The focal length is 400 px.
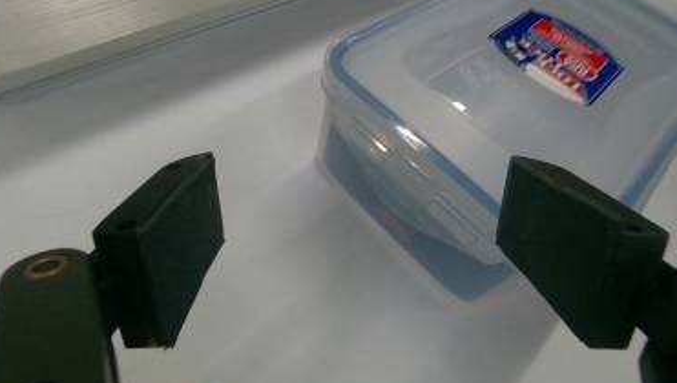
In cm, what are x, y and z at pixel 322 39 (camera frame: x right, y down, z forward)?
(-1.1, -10.2, 26.4)

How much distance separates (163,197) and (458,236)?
0.325ft

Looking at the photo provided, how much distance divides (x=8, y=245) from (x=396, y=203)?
0.158 meters

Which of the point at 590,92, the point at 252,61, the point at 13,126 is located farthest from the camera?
the point at 252,61

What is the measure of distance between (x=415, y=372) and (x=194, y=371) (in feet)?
0.282

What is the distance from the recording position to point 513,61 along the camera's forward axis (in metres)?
0.166

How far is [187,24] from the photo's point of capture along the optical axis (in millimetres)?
236

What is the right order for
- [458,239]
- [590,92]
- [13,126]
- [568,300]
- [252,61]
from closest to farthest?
[568,300]
[458,239]
[590,92]
[13,126]
[252,61]

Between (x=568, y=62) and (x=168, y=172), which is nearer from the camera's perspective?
(x=168, y=172)

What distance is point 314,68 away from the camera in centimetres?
24.7

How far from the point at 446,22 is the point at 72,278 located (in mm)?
169

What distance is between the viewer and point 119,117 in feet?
0.658

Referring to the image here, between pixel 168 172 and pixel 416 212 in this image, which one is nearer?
pixel 168 172

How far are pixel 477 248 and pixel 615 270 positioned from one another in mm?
62

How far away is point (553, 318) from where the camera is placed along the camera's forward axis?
0.608 ft

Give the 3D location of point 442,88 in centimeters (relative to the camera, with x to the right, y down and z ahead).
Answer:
(4.0, -4.0, 15.2)

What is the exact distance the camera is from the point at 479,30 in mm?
175

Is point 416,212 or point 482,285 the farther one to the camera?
point 482,285

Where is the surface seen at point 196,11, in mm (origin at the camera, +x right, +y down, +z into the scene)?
(-86, -108, 236)

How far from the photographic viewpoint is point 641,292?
0.075m

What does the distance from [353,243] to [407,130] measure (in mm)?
68

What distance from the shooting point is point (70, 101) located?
0.200m

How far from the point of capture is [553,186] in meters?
0.088
